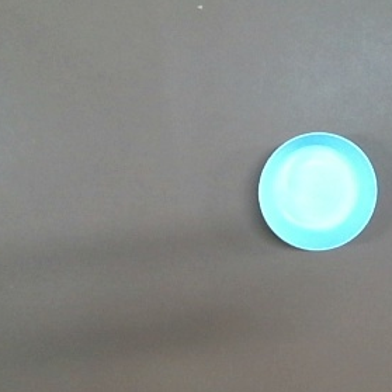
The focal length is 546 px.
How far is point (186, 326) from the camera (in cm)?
64.1
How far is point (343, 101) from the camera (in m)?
0.570
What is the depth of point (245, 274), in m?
0.622
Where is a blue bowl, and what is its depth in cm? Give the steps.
Location: (319, 193)
Endpoints: (257, 191), (377, 191)
Size in pixels = 377 − 257 = 120 px
True size ≈ 12.6 cm
Depth = focal length × true size / size in pixels = 546 × 12.6 / 120 = 57.3 cm
